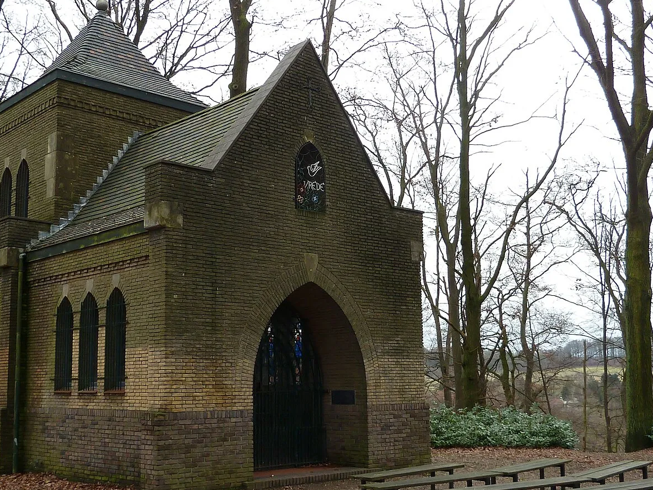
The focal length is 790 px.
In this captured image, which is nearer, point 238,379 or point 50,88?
point 238,379

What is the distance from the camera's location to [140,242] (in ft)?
41.8

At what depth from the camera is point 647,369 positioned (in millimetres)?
17601

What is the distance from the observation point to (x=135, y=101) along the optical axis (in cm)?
1766

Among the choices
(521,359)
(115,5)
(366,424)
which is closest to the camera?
(366,424)

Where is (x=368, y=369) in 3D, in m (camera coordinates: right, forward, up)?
(0.80, 14.94, -2.38)

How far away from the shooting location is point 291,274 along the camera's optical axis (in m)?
13.9

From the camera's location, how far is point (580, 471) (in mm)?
13346

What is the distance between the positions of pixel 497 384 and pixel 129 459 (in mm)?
37972

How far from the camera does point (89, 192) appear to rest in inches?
655

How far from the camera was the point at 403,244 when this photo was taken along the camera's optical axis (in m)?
16.1

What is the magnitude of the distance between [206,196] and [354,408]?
5.19 meters

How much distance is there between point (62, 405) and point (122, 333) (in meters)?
2.26

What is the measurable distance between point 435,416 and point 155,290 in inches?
448

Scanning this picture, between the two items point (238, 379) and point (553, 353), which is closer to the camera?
point (238, 379)

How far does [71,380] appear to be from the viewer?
14.2 meters

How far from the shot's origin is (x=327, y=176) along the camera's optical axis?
49.3ft

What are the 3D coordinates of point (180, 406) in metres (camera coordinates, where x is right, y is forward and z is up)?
(-2.24, 11.96, -2.48)

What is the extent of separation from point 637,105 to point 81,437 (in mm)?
13936

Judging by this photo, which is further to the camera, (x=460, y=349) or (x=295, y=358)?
(x=460, y=349)

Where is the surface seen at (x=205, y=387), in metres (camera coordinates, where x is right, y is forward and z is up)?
(-1.92, 12.33, -2.25)

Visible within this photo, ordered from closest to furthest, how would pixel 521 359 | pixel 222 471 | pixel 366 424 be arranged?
pixel 222 471
pixel 366 424
pixel 521 359

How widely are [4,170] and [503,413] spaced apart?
14.1m
